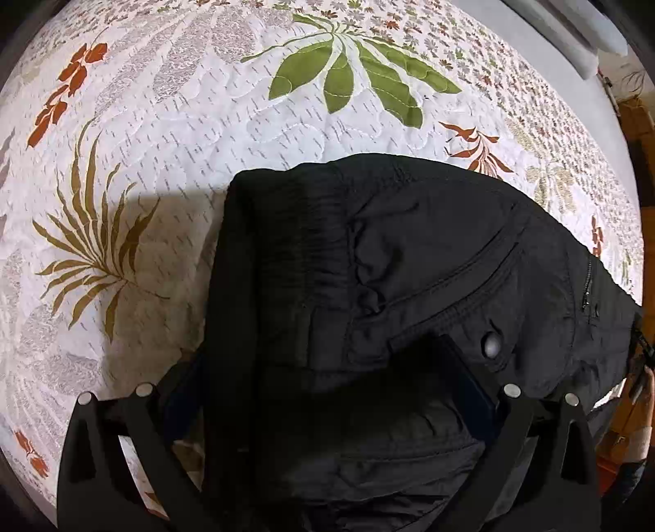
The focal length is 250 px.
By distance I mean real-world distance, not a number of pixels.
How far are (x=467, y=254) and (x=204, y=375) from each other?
0.137m

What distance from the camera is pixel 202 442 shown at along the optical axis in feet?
0.300

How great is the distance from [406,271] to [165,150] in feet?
0.409

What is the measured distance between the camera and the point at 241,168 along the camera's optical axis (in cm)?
9.8

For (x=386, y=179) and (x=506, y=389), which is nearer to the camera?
(x=506, y=389)

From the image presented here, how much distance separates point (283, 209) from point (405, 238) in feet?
0.177

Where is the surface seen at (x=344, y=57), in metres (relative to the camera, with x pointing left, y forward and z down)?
(-0.008, 0.109, -0.125)

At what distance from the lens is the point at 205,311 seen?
0.096 meters

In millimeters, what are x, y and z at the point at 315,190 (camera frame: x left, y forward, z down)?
(6, 96, -32)

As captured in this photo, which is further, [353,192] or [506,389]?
[353,192]

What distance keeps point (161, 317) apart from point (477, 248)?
0.530ft

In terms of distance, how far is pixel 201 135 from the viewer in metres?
0.092

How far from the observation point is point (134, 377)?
0.086m

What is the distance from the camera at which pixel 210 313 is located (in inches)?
3.52

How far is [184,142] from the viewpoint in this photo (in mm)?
90

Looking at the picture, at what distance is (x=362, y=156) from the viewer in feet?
0.359

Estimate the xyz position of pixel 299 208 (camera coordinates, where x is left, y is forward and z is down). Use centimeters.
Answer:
(1.2, 9.4, -2.4)

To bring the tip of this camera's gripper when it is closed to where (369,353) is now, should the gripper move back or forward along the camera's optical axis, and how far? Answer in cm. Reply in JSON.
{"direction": "back", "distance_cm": 2.8}

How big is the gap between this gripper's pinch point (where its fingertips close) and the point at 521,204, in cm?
15.8

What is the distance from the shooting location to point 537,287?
131 mm

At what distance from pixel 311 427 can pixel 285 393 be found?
0.017m

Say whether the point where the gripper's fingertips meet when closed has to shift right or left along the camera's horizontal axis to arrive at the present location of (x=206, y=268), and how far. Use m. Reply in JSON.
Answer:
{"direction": "left", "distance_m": 0.052}

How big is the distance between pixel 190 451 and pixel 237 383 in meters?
0.062

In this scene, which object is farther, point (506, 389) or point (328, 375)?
point (328, 375)

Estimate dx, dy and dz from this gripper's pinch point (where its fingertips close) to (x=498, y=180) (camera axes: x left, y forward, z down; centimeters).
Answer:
(-11.2, 0.2, -9.4)
